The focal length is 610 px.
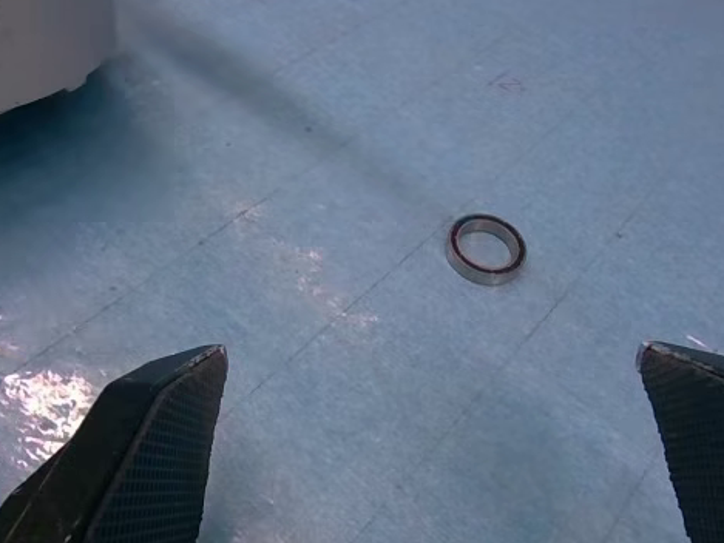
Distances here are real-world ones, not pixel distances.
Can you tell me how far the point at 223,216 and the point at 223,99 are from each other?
1.86 inches

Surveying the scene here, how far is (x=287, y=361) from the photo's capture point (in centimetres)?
13.7

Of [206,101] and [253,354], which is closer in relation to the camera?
[253,354]

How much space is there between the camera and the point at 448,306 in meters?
0.152

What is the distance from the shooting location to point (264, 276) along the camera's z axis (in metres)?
0.150

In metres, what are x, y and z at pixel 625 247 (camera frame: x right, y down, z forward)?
(0.076, -0.007, 0.174)

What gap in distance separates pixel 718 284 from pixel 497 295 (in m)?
0.068

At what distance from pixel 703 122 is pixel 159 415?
215mm

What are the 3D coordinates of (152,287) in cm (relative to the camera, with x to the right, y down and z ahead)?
(-5.0, 0.4, 14.3)

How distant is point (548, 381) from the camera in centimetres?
14.4

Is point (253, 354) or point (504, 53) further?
point (504, 53)

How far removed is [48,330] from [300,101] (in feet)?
0.331

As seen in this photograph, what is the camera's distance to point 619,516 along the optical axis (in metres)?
0.126

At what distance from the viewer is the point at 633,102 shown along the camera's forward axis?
8.52 inches

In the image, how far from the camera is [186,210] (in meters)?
0.158

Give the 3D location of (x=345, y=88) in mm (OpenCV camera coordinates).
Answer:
(-6, -59, 198)

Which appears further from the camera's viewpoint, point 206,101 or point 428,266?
point 206,101

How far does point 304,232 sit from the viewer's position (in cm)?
16.0

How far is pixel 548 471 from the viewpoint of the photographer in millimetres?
130

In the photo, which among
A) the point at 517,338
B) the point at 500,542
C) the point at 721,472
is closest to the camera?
the point at 721,472

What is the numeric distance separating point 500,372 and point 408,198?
57mm

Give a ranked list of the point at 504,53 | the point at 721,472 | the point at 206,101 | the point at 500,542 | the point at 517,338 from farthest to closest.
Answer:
the point at 504,53 → the point at 206,101 → the point at 517,338 → the point at 500,542 → the point at 721,472

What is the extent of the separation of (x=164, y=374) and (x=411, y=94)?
5.67 inches
